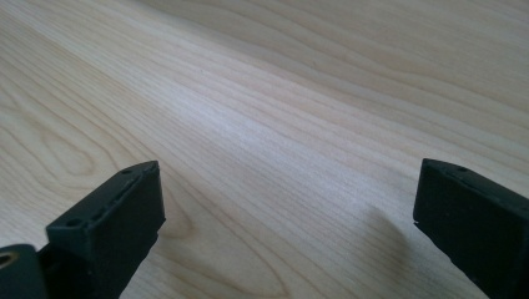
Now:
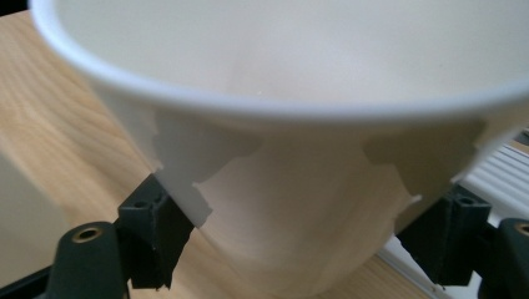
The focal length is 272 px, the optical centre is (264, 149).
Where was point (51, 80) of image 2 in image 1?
out of view
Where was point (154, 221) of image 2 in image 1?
on the gripper
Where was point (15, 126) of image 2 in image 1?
out of view
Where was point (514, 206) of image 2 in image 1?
out of view
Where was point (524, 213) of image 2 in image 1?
out of view
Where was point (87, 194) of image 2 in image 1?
out of view
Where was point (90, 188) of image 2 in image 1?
out of view
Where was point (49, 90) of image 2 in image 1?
out of view
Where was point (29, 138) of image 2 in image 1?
out of view
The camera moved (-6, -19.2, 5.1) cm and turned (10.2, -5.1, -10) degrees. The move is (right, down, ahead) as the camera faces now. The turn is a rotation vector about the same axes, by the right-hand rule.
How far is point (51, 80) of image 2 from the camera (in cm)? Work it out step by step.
In image 1: out of view, so can't triangulate
Depth by eye ≈ 27.4 cm
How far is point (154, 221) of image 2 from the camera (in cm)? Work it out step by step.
In image 1: it moves with the camera, so can't triangulate
Depth by eye ≈ 6.6 cm
